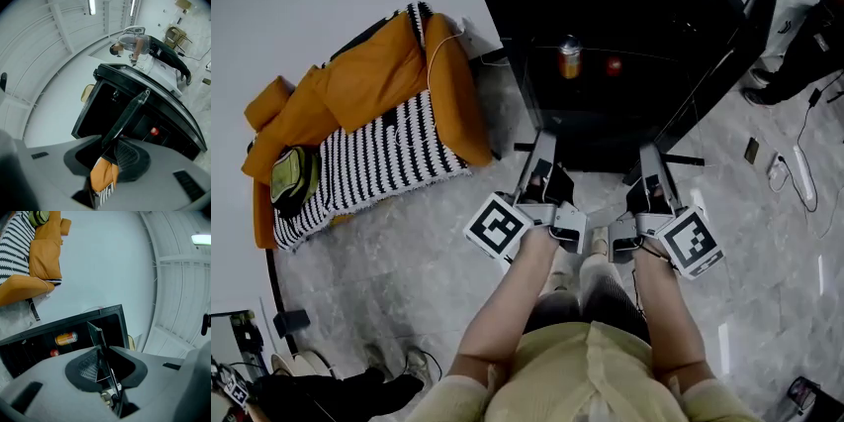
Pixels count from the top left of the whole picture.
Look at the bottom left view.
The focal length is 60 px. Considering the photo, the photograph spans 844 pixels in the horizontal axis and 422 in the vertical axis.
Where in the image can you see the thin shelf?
(95, 335)

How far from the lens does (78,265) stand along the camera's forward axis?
0.67 m

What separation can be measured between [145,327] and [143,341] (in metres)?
0.78

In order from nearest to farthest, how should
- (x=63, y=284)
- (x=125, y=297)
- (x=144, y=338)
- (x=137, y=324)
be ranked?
1. (x=63, y=284)
2. (x=125, y=297)
3. (x=137, y=324)
4. (x=144, y=338)

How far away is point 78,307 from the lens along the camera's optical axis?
0.86m

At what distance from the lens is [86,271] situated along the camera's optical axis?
739 mm

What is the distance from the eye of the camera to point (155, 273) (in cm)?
118.6

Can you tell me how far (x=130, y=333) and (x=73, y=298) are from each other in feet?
4.99

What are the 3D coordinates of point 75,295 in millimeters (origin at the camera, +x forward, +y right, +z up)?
(800, -427, 295)

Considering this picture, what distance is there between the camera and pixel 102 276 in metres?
0.84

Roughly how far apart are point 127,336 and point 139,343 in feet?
8.29

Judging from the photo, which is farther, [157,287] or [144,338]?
[144,338]

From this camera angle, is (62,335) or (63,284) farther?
(63,284)

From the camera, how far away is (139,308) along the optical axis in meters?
1.35

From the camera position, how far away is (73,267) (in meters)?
0.66

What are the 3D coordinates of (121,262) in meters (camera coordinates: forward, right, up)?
(0.853, 0.277, 0.934)

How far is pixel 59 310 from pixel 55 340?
684 millimetres

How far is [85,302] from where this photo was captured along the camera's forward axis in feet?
2.89
